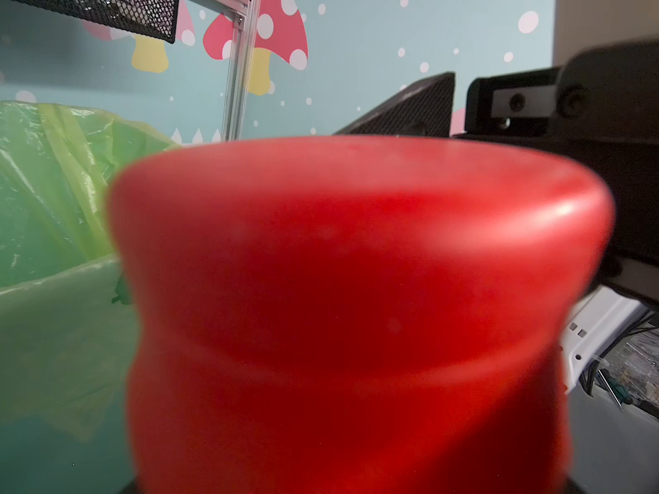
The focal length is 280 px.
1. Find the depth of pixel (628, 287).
Looks like 7.7 cm.
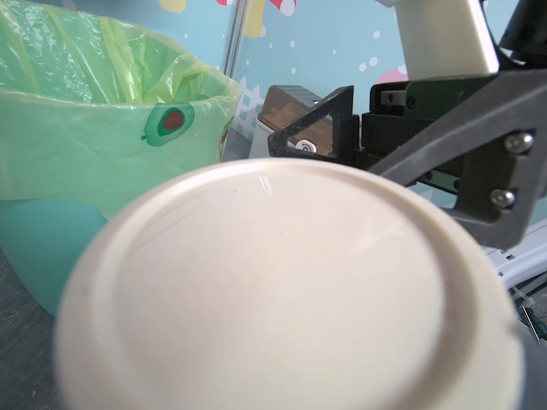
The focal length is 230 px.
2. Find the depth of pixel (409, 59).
Looks like 14.3 cm.
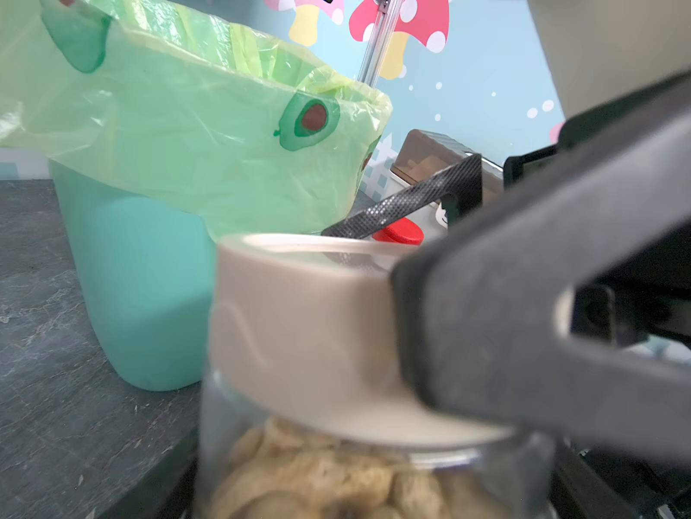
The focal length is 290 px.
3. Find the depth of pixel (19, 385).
Looks like 24.5 cm.
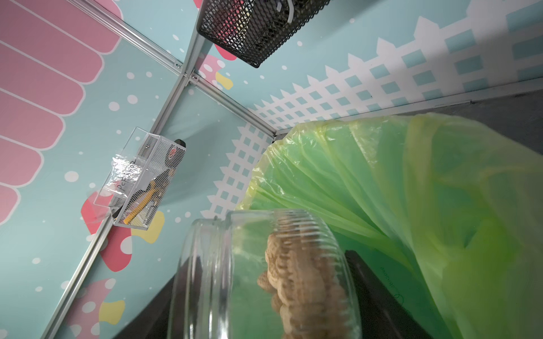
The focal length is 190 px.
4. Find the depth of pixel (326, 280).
Looks like 7.0 cm.
